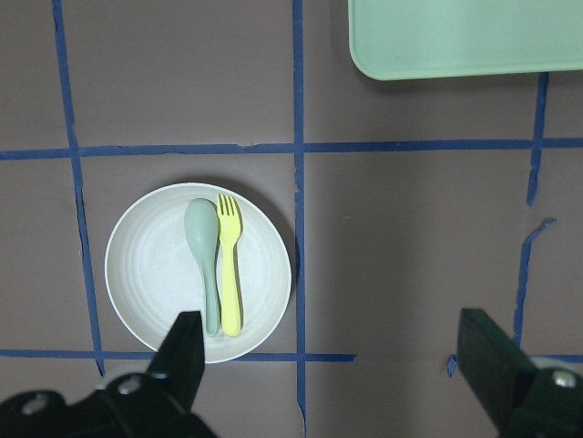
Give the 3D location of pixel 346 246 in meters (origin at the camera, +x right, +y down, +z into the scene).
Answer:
(0.051, 0.032, 0.460)

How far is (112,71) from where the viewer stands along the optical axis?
0.432 m

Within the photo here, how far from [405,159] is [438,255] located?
110mm

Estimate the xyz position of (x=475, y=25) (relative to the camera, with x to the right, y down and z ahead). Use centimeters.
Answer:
(16.6, -18.1, 40.1)

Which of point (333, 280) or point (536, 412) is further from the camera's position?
point (333, 280)

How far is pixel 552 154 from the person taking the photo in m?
0.426

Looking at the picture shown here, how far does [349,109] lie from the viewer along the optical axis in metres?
0.427

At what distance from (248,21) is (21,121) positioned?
0.262 m

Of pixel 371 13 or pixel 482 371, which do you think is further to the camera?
pixel 371 13

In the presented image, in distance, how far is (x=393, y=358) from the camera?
0.486 m

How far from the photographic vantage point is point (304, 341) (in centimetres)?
48.8

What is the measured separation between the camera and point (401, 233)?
45.3cm

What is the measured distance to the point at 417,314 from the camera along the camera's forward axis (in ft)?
1.549

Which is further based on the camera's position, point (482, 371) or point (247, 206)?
point (247, 206)

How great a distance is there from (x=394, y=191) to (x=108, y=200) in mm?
308

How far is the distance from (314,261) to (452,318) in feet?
0.542

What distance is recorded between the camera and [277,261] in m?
0.460

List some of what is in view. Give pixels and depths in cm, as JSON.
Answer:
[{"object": "plate", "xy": [150, 274], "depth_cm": 47.4}]
